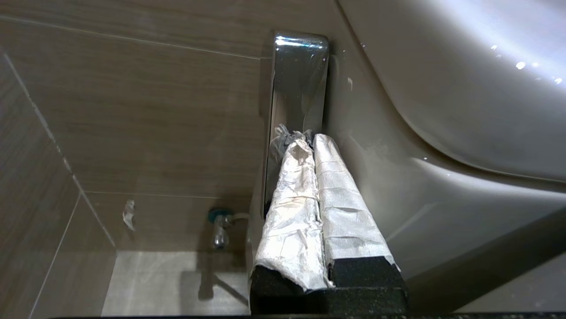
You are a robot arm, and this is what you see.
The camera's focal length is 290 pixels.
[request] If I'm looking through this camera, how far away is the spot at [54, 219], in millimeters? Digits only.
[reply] 423
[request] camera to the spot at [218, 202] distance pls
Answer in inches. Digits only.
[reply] 22.4
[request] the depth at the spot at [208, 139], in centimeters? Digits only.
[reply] 42.9
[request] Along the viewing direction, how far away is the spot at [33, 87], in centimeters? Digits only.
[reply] 33.0
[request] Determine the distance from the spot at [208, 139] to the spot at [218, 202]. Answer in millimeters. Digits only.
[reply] 180
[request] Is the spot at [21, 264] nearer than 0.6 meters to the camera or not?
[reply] Yep
